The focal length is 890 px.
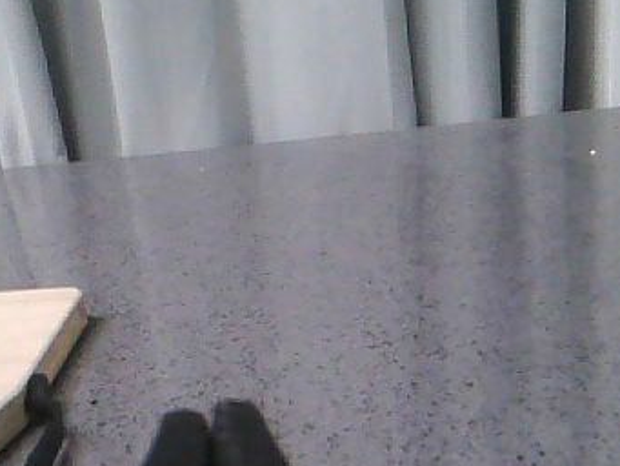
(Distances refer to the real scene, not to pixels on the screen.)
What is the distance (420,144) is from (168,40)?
0.725ft

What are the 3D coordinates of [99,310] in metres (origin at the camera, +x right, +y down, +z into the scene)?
(-0.106, 0.039, 0.442)

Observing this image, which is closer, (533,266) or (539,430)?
(539,430)

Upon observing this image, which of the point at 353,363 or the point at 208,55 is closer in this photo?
the point at 353,363

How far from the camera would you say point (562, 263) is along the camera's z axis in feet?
1.485

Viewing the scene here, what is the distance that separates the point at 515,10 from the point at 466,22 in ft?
0.140

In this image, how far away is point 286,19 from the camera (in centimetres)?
72.1

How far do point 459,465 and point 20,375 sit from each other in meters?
0.168

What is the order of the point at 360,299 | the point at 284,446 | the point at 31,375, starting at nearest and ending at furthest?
the point at 284,446, the point at 31,375, the point at 360,299

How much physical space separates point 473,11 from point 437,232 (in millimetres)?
274

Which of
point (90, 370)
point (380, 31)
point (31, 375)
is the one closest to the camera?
point (31, 375)

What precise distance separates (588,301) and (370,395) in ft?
0.405

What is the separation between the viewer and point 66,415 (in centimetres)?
34.4

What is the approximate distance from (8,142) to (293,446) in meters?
0.527

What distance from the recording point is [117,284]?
47.2 centimetres

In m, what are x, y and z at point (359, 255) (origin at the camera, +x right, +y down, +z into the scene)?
(0.026, 0.012, 0.484)

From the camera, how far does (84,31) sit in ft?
2.386

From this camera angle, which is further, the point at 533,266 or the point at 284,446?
the point at 533,266

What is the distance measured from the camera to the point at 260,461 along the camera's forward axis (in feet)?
0.320

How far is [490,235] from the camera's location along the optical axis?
497 millimetres

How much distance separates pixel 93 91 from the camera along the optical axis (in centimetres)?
74.4

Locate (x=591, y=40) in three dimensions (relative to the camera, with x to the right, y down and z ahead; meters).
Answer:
(0.221, -0.152, 0.734)

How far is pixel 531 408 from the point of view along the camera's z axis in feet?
1.076
